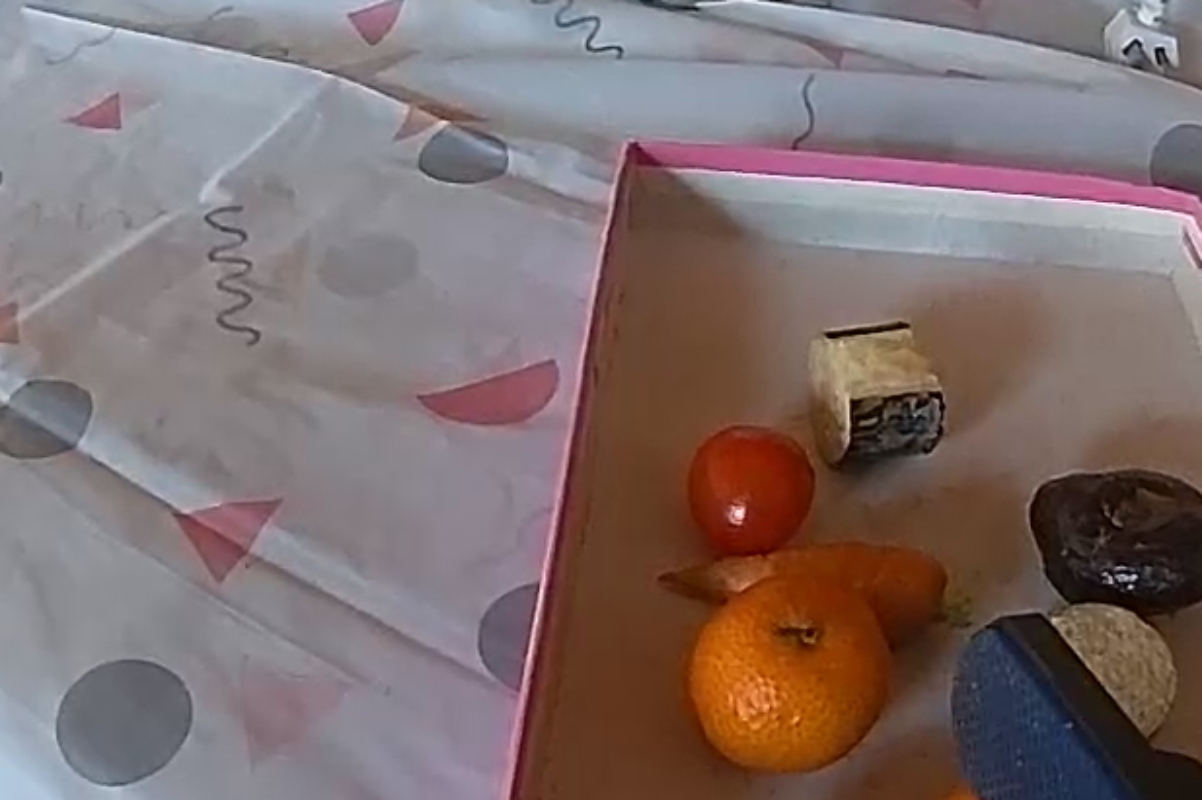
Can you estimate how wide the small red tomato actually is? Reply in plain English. The small red tomato measures 2.8 centimeters across.
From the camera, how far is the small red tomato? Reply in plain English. The small red tomato appears at a camera distance of 25.8 centimeters.
